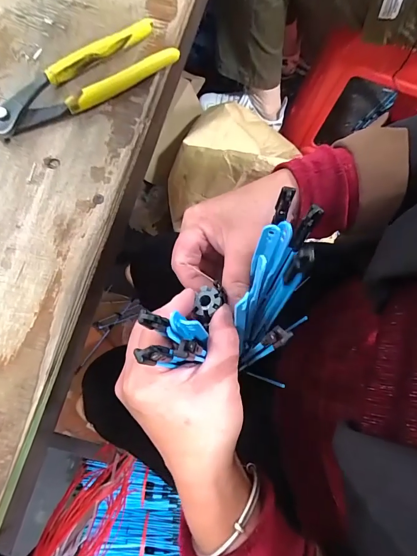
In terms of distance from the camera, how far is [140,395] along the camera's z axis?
0.18 metres

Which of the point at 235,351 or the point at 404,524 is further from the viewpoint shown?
the point at 235,351

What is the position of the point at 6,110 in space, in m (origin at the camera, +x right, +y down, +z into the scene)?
(-0.161, -0.133, 0.263)

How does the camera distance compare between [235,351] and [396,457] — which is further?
[235,351]

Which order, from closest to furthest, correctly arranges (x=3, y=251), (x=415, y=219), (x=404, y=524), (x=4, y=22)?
1. (x=404, y=524)
2. (x=415, y=219)
3. (x=3, y=251)
4. (x=4, y=22)

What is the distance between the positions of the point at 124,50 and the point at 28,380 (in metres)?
0.29

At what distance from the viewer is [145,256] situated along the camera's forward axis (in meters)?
1.13

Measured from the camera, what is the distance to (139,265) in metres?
1.13

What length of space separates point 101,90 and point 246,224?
0.17 metres

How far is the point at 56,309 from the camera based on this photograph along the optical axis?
0.23 m

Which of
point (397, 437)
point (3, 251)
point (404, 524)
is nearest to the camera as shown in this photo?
point (404, 524)

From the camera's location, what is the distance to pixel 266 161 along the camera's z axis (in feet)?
1.97

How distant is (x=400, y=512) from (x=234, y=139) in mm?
691

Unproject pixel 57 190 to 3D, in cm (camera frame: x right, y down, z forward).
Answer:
(-12.0, -6.9, 25.9)

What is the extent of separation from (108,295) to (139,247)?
190 mm

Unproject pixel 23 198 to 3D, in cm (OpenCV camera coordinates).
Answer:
(-14.7, -6.3, 25.9)

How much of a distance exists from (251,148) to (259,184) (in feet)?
1.69

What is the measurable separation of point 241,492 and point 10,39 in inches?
16.43

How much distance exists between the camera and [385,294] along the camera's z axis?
22.8 cm

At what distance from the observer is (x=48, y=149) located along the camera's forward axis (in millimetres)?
271

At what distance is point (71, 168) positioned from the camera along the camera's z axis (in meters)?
0.27

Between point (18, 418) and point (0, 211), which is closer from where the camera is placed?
point (18, 418)

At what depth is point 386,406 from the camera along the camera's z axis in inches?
7.16
